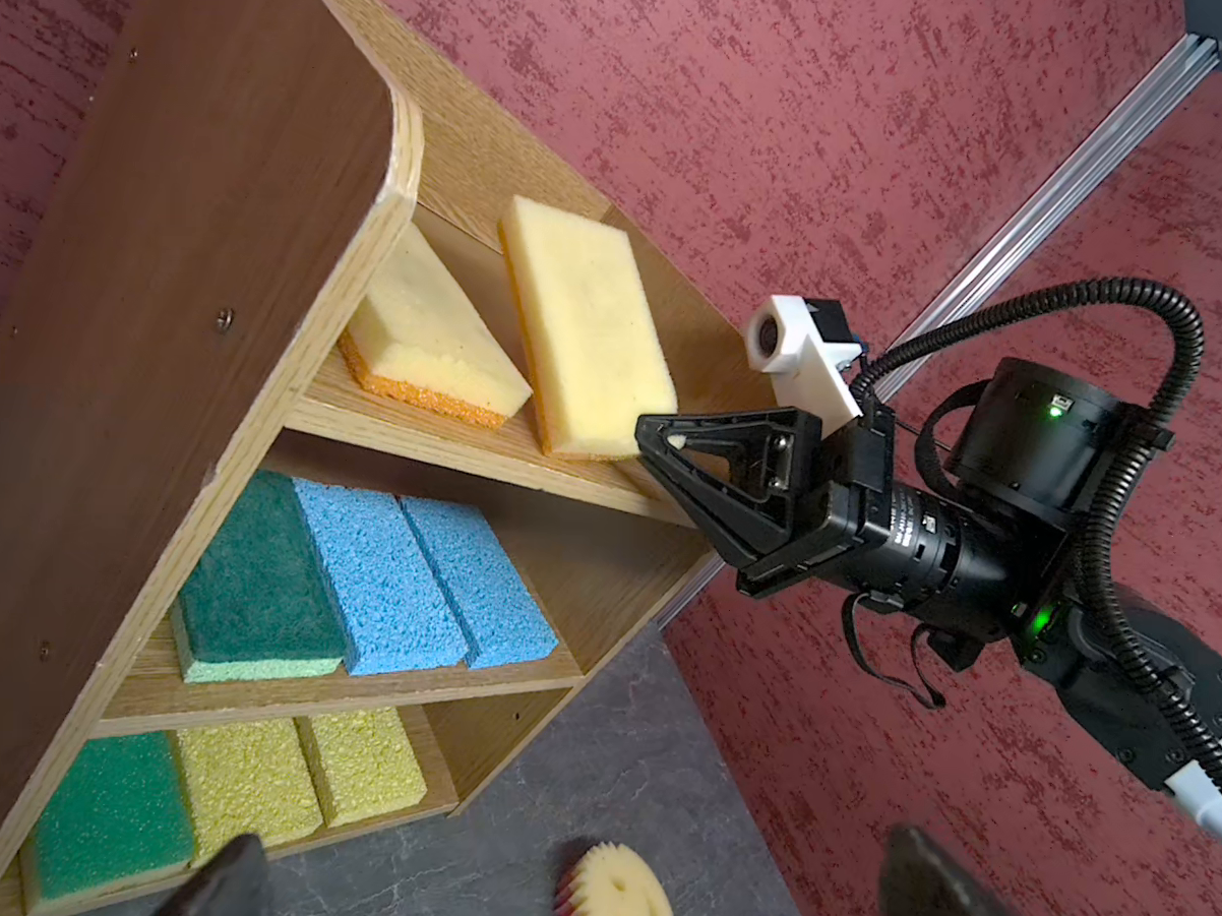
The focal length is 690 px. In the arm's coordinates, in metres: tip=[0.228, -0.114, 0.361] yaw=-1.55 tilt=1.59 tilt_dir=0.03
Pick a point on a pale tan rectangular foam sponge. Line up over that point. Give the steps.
Pale tan rectangular foam sponge: at (584, 322)
Where the gripper would land: below the image
Offset right in the image: about 0.005 m
Offset up in the image: about 0.266 m
Image right, in the arm's axes = (cos(yaw), sin(yaw)) = (cos(-1.55), sin(-1.55)) = (0.021, -1.000)
Image up, in the arm's axes = (-sin(yaw), cos(yaw)) = (1.000, 0.021)
Move = offset right * image right + offset up * image up = 0.005 * (0.021, -1.000) + 0.266 * (1.000, 0.021) = (0.266, 0.001) m
New position = tip + move = (0.228, -0.114) + (0.266, 0.001) = (0.494, -0.113) m
Distance to move = sqrt(0.266^2 + 0.001^2) = 0.266 m
Lined up before moving (within 0.02 m)? 0.266 >= 0.02, so no
